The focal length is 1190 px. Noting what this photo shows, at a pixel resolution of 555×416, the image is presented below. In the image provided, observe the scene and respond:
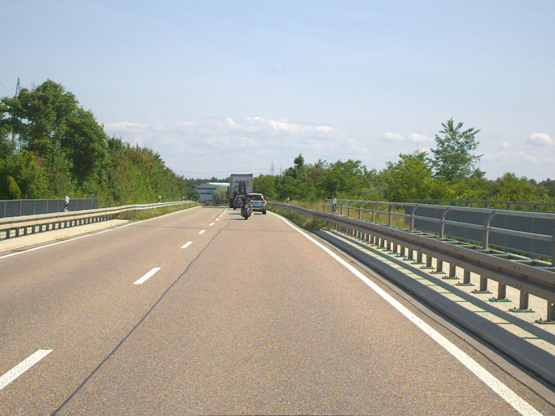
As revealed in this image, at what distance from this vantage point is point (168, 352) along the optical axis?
36.6 ft

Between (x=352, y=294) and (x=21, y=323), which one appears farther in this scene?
(x=352, y=294)

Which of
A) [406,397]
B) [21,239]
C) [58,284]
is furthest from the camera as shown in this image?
[21,239]

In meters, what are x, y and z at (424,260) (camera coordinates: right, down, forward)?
(2.91, 1.03, 23.57)

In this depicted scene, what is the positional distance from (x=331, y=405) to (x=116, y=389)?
1724 mm

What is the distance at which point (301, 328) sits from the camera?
12.9 metres

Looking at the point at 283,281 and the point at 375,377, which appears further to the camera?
the point at 283,281

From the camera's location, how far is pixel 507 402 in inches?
335

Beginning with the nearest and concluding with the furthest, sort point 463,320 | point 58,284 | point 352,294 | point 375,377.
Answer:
point 375,377, point 463,320, point 352,294, point 58,284

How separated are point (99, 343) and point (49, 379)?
7.31 feet

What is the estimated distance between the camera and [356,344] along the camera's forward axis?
1161 centimetres

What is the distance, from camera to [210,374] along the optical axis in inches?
378

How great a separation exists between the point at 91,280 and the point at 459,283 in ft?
19.5

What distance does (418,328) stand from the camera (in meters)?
13.0

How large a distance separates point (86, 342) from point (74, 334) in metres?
0.66

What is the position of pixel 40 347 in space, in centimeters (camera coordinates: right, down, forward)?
(-226, 133, 1134)

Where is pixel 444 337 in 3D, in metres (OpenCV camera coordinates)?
(1.71, 1.31, 12.17)

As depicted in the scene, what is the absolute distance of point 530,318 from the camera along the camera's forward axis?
13428mm

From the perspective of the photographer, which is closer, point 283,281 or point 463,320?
point 463,320

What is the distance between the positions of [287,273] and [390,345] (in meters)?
9.43

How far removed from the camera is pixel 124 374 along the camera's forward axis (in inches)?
381

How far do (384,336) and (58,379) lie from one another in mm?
3974

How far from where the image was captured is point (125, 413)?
8006 mm
